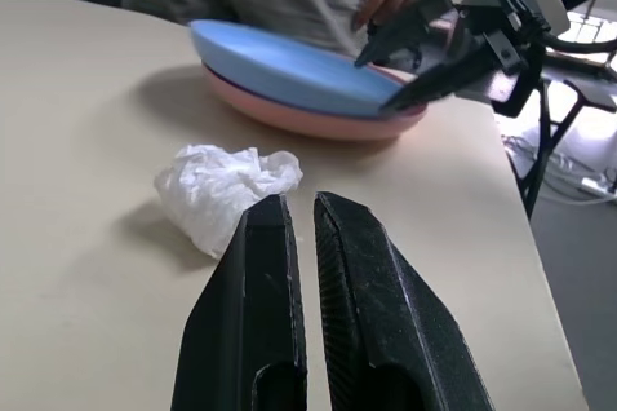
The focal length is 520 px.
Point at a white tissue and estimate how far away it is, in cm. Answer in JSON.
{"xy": [208, 185], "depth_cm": 23.8}
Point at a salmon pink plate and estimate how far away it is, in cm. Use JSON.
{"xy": [283, 116], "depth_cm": 34.0}
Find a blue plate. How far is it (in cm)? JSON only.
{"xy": [306, 85], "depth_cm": 32.2}
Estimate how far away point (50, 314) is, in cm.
20.7
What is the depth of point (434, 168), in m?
0.372
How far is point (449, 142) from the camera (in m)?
0.422
